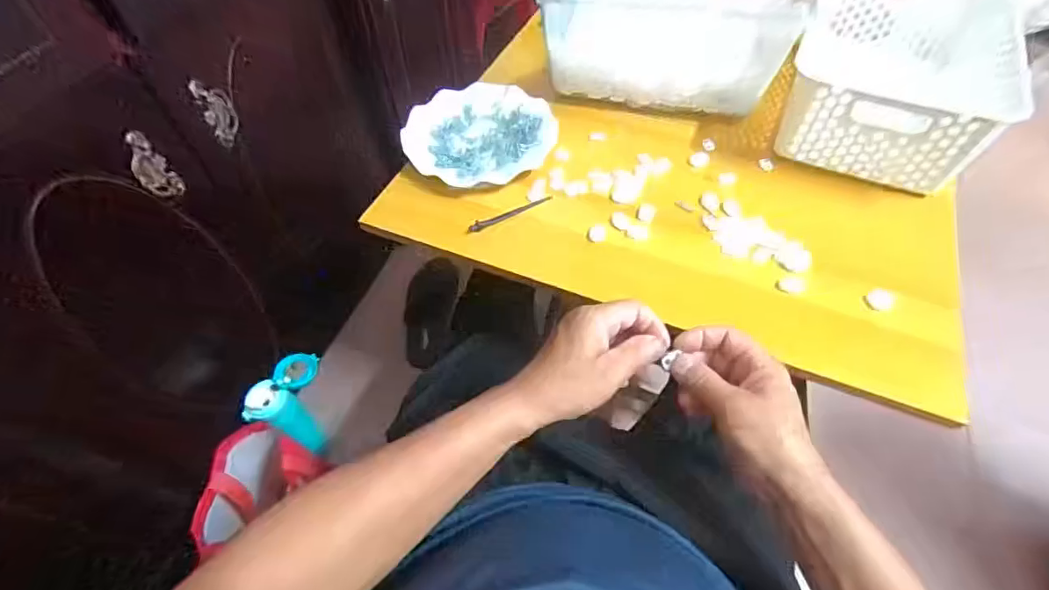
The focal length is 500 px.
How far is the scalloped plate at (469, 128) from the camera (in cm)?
63.1
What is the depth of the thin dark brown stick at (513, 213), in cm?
56.7
